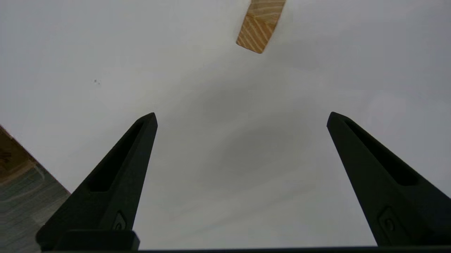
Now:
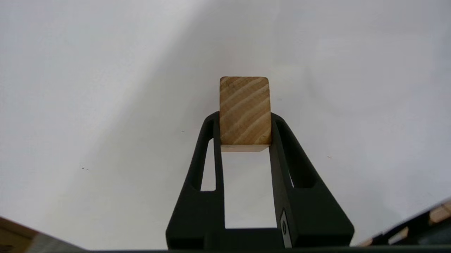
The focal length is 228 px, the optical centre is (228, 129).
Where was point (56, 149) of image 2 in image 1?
[76, 49]
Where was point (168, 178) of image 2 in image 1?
[176, 119]
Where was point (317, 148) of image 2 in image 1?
hidden
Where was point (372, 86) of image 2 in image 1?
[409, 78]
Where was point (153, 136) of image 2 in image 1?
[180, 65]
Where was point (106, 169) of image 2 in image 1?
[117, 89]
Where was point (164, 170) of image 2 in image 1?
[176, 109]
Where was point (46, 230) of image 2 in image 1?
[24, 144]
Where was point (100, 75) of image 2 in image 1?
out of view
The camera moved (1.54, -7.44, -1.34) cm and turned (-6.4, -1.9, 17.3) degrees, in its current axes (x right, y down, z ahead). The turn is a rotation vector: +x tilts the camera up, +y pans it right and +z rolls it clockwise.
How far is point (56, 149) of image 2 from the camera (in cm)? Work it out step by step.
Match in image 1: (76, 49)
Lens distortion: small
With the camera's turn undone = (76, 49) rotated by (6.4, 1.9, -17.3) degrees = (61, 71)
Parallax in y = 71 − 149 = -78 px
Pixels from centre = 71 − 129 = -58 px
Depth = (focal length × move down − pixels from centre × move ahead) / parallax = (228 × (-7.44) − (-58) × (-1.34)) / (-78) = (-1696.32 − 77.72) / (-78) = -1774.04 / (-78) = 22.7 cm
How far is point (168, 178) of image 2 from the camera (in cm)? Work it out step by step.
Match in image 1: (176, 119)
Lens distortion: small
With the camera's turn undone = (176, 119) rotated by (6.4, 1.9, -17.3) degrees = (179, 109)
Parallax in y = 109 − 178 = -69 px
Pixels from centre = 109 − 129 = -20 px
Depth = (focal length × move down − pixels from centre × move ahead) / parallax = (228 × (-7.44) − (-20) × (-1.34)) / (-69) = (-1696.32 − 26.8) / (-69) = -1723.12 / (-69) = 25.0 cm
